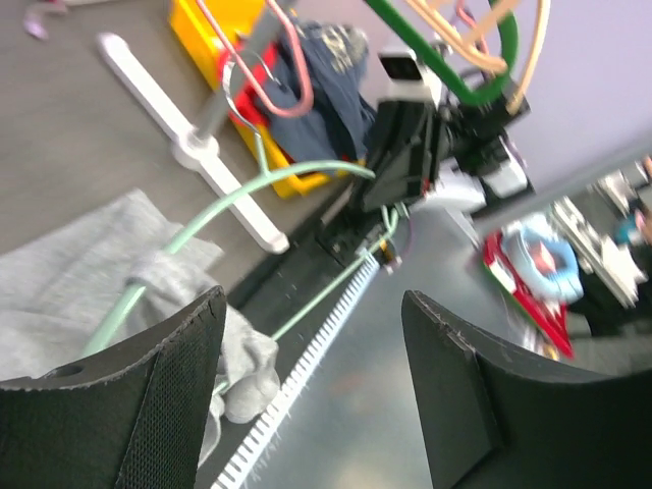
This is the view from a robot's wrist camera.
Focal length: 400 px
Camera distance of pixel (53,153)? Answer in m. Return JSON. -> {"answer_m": 0.456}
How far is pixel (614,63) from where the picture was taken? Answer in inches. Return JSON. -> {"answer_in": 25.6}
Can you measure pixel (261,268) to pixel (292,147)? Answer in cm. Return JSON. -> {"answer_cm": 18.3}
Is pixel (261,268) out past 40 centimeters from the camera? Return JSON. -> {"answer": true}
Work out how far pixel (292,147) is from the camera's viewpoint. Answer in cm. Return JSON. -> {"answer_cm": 58.6}
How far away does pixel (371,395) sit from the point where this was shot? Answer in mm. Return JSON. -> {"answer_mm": 576}
